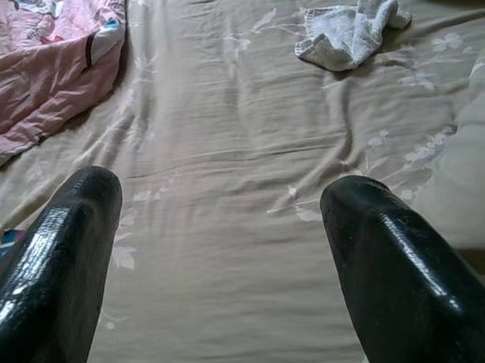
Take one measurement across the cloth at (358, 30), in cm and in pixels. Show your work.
Actual size ≈ 19.5 cm
Edges: (295, 49), (410, 16)
Size in the image = sqrt((410 - 295)^2 + (49 - 16)^2) = 120 px
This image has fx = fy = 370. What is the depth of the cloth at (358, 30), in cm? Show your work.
Distance = focal length * actual size / size in the image = 370 * 19.5 / 120 = 60.1 cm
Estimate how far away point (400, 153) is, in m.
0.481
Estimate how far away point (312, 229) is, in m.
0.445
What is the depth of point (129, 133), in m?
0.607
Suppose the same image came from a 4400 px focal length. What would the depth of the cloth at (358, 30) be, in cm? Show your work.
Distance = focal length * actual size / size in the image = 4400 * 19.5 / 120 = 715.0 cm
